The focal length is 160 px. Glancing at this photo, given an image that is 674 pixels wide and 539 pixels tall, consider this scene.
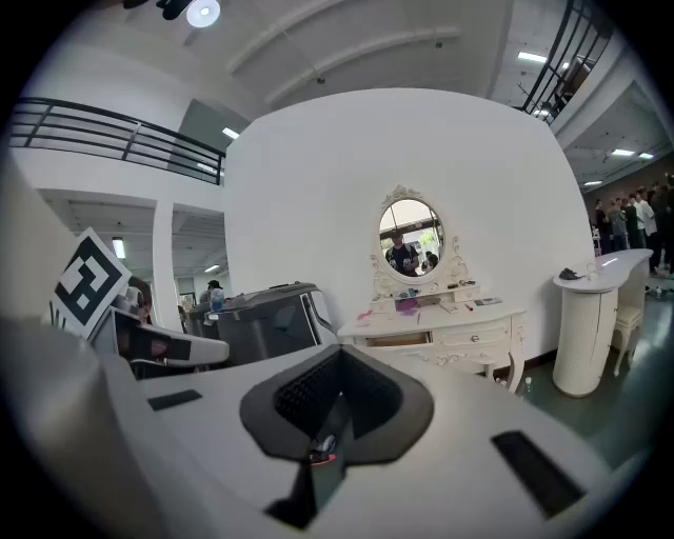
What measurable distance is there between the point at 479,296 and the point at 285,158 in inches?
82.14

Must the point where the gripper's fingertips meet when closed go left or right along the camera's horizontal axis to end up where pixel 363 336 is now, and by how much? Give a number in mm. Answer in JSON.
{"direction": "right", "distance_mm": 126}

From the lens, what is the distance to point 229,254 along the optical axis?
6.419 feet

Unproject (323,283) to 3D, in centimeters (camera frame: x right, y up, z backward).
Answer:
(-14.0, -12.4, -133.2)

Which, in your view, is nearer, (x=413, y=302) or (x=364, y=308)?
(x=413, y=302)

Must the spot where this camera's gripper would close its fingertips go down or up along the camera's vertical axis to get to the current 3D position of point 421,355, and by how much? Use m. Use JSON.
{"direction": "down", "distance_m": 0.294}

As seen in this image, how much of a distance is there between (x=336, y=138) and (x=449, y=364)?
1854 mm

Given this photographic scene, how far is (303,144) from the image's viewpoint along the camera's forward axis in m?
1.365

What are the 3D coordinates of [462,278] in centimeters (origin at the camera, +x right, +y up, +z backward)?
(81.1, -6.2, -90.4)

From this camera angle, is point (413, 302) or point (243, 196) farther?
point (243, 196)

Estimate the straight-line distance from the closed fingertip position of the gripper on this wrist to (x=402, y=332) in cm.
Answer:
70.7

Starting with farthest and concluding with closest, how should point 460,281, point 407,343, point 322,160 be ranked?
point 322,160 → point 460,281 → point 407,343

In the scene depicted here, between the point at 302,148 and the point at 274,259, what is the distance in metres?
1.178

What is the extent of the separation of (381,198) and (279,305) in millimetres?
993

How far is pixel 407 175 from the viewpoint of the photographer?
1.013 m

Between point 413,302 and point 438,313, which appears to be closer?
point 438,313

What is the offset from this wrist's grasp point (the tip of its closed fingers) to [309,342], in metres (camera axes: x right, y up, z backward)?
(-0.168, -0.359, -0.729)

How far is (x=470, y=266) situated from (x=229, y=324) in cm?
147.9

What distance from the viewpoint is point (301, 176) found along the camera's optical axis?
1.384 m

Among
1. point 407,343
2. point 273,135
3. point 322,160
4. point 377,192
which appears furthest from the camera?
point 273,135

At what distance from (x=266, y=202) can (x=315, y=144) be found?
2.599 feet

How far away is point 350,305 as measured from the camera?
124.7cm

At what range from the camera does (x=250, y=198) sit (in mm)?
1725

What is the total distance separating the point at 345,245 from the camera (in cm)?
123.6

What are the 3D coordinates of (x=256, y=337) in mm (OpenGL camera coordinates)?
(-389, -317, -656)

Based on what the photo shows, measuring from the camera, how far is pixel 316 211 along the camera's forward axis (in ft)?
4.360

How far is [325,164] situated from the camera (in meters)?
1.268
